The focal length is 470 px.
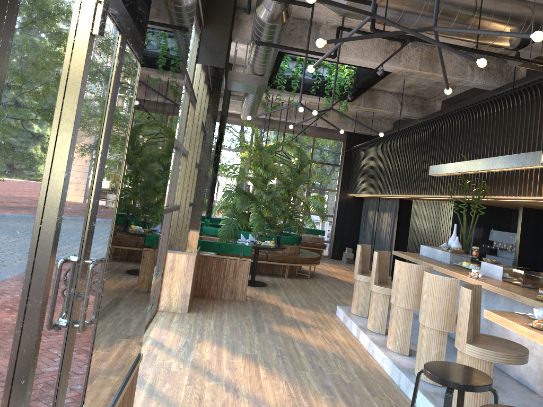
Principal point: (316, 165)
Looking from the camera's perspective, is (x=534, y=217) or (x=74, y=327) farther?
(x=534, y=217)

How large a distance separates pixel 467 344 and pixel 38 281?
3157mm

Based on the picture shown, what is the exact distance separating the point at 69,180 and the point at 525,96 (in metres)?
6.04

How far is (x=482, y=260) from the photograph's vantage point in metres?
5.78

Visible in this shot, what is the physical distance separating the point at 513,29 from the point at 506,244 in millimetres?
4743

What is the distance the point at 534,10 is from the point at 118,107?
463 cm

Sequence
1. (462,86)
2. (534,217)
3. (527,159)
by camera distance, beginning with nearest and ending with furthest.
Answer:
(527,159), (534,217), (462,86)

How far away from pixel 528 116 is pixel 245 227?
6322 millimetres

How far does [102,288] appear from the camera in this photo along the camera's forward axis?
1.34 metres

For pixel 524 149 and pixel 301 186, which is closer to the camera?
pixel 524 149

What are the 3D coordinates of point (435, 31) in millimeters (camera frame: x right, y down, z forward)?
(783, -888, 3110)

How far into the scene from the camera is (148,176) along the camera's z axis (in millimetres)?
1785

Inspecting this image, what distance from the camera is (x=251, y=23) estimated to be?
721cm

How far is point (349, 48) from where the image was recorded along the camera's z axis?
747 cm

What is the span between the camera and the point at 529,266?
25.9 ft

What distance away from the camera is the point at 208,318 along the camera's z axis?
236 inches

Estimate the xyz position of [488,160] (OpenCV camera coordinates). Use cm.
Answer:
(212, -7, 581)

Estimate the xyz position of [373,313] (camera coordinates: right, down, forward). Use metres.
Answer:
(0.71, 1.85, 5.88)

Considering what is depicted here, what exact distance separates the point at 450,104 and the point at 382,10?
6578 millimetres

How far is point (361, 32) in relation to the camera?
5.45m

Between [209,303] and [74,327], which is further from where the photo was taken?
[209,303]

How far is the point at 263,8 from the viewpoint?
16.4 feet

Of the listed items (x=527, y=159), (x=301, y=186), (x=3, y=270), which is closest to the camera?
(x=3, y=270)
